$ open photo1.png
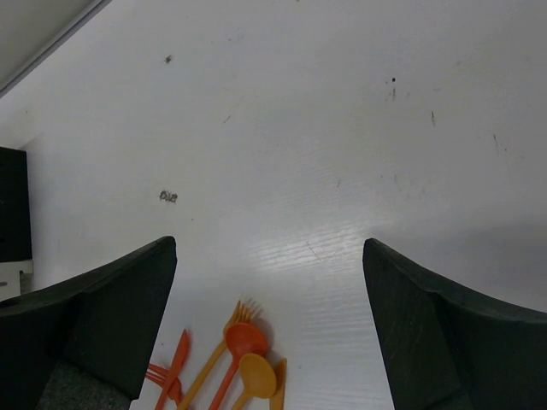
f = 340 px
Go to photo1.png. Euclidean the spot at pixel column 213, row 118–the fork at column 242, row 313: 8.0 inches.
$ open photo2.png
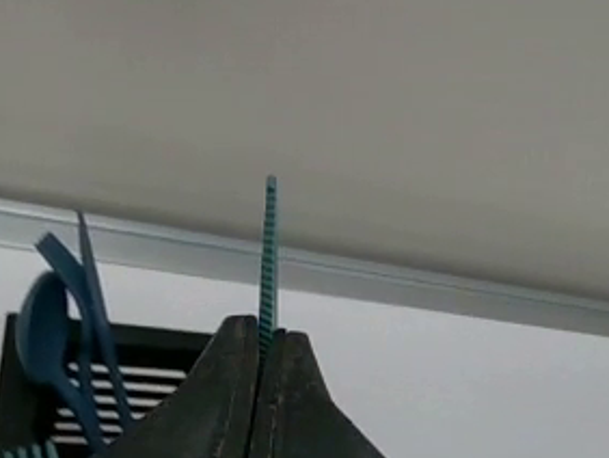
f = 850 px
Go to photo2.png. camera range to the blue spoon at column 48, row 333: 12.8 inches.
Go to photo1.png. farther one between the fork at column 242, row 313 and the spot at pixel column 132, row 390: The fork at column 242, row 313.
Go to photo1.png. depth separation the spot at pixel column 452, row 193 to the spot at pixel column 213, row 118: 4.7 inches.
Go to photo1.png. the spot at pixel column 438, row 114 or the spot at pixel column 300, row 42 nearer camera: The spot at pixel column 438, row 114.
